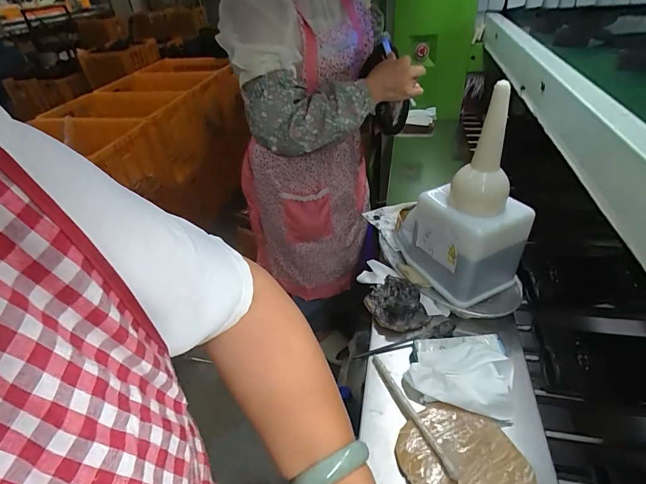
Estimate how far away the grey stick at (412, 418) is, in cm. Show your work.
Opposite edges: (372, 359), (458, 482)
Physical size ~ 21.0 cm
Size in the image = sqrt((458 - 372)**2 + (482 - 359)**2) = 150 px
Focal length ~ 370 px
Distance = focal length * physical size / size in the image = 370 * 21.0 / 150 = 51.8 cm
